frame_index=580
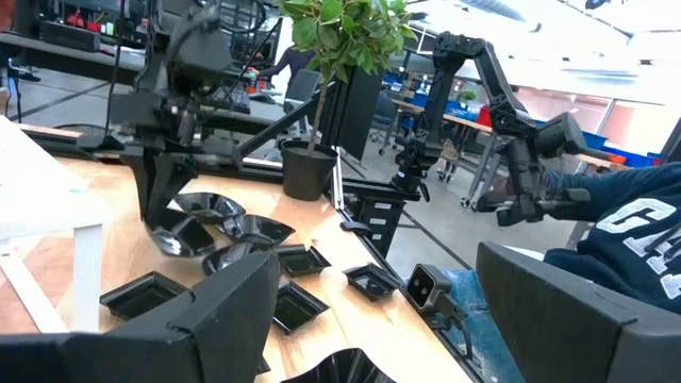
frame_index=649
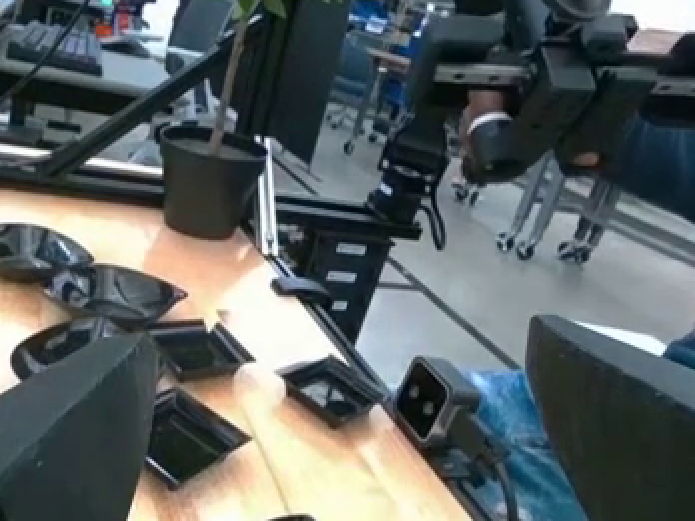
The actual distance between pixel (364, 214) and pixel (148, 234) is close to 0.340 meters.
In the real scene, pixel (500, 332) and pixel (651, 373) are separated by 2.441 meters, point to point.
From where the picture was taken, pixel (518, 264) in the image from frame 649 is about 3.355 meters away.
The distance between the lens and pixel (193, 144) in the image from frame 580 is 0.397 meters.
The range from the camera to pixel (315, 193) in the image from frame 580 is 0.715 meters.
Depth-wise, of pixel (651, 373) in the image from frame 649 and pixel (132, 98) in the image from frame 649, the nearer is pixel (651, 373) in the image from frame 649.
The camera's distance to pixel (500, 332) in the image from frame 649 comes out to 2.459 meters.
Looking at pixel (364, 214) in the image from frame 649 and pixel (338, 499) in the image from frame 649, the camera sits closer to pixel (338, 499) in the image from frame 649.
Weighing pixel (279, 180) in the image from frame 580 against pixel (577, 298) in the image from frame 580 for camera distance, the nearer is pixel (577, 298) in the image from frame 580.
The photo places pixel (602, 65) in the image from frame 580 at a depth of 3.989 meters.
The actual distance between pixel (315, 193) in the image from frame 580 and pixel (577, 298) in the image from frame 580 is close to 0.657 meters.
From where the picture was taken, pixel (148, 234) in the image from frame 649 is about 0.656 meters away.
